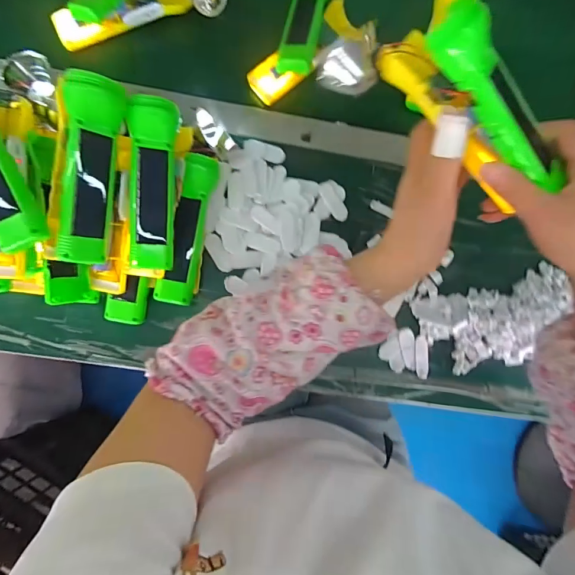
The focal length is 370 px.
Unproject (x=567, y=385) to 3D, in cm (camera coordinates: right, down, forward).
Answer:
(23.3, 8.2, 31.1)

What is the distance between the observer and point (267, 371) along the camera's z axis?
323 millimetres

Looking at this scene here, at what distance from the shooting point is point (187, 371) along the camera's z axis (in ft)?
1.022

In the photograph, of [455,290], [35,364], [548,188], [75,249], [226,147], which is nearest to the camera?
[548,188]

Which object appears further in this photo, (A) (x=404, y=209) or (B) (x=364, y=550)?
(A) (x=404, y=209)

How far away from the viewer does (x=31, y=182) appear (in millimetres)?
344

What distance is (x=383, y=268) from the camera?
12.05 inches

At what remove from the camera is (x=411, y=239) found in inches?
11.62

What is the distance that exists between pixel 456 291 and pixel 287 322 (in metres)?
0.271

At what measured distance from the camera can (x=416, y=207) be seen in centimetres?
29.0

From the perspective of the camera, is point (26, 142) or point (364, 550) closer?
point (364, 550)

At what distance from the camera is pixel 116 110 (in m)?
0.338

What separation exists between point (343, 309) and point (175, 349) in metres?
0.145

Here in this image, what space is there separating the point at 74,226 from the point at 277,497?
0.283 metres

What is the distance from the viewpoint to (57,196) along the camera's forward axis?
1.099 ft

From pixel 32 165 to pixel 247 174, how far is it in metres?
0.218

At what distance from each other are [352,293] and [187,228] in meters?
0.216

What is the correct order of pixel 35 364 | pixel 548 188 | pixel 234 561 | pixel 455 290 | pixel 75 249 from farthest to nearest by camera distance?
pixel 35 364 > pixel 455 290 > pixel 75 249 > pixel 548 188 > pixel 234 561

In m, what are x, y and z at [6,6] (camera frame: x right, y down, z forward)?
(-0.363, -0.362, 0.481)

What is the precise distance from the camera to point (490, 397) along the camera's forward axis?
18.66 inches

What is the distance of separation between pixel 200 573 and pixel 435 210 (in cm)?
28.3

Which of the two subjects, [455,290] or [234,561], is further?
[455,290]

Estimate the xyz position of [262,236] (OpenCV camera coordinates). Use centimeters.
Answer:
(-3.0, -6.2, 44.9)
